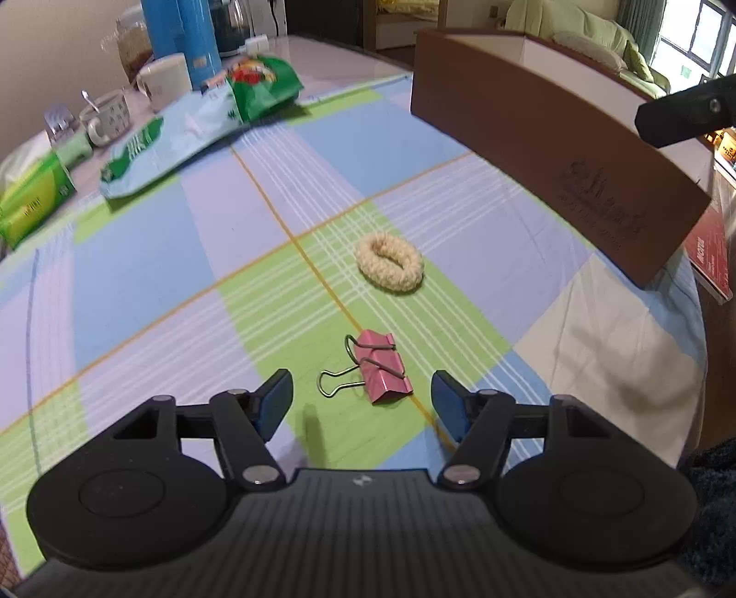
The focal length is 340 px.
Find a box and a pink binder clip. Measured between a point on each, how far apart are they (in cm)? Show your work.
Box: pixel (635, 198), depth ≈ 20.8 cm
Pink binder clip: pixel (376, 356), depth ≈ 19.5 cm
Difference in the image plane ≈ 24.5 cm
Depth difference = 20.8 − 19.5 = 1.3 cm
Total distance = √(difference in the image plane² + depth difference²) = √(24.5² + 1.3²) = 24.5 cm
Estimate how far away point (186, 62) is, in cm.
45.7
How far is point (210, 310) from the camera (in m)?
0.23
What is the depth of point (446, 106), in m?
0.34
